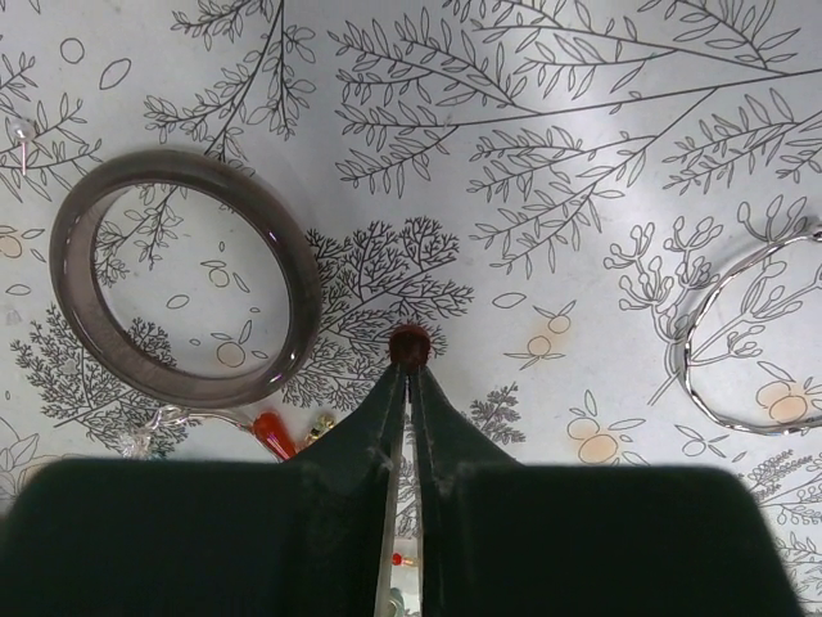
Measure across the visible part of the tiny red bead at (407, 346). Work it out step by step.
Real size ≈ 1.3 cm
Endpoints: (389, 337), (427, 356)
Size in the image = √((427 - 389)² + (356 - 337)²) = 42 px
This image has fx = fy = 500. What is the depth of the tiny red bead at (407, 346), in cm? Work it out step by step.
Depth = focal length · real size / size in the image = 500 · 1.3 / 42 = 15.5 cm
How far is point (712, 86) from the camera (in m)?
0.119
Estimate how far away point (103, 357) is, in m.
0.149
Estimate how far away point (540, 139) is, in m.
0.126
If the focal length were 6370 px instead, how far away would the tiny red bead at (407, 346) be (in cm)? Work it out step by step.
Depth = focal length · real size / size in the image = 6370 · 1.3 / 42 = 197.2 cm
